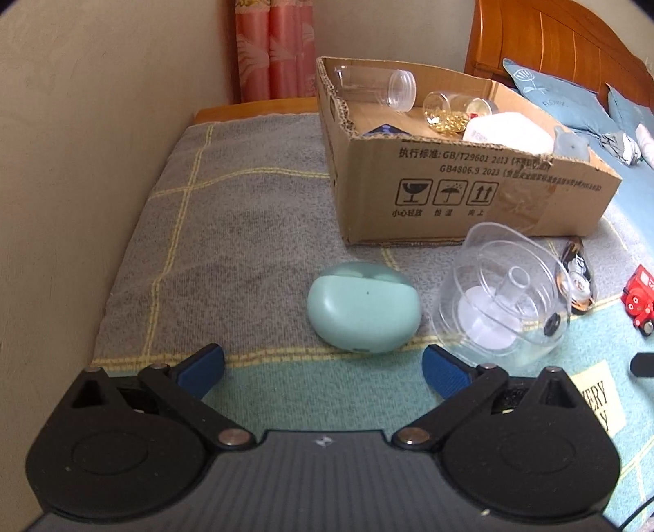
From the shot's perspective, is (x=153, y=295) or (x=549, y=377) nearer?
(x=549, y=377)

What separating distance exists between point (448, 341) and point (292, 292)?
92 mm

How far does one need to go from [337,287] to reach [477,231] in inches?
3.37

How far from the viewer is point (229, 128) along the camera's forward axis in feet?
1.012

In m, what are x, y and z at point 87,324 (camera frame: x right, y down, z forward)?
(-0.149, 0.031, 0.148)

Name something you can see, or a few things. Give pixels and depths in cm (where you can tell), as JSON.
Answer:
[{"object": "smooth green case", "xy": [363, 313], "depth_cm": 14.5}, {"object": "clear tub", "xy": [505, 301]}]

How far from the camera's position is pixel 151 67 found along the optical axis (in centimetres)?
21.8

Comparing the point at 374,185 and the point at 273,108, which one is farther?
the point at 273,108

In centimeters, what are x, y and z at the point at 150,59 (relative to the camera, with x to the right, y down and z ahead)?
(-17.5, -21.8, 21.1)

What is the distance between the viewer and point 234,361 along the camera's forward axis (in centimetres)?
14.9

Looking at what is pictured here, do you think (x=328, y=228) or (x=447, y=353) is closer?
(x=447, y=353)

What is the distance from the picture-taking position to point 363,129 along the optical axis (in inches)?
10.99

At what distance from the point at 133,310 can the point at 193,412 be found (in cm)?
12.7

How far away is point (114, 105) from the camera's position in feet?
0.557

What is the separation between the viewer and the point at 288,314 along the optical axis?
6.55 inches

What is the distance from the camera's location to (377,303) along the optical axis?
0.148m

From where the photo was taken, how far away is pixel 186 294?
171 mm

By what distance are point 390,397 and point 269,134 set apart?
0.272 m
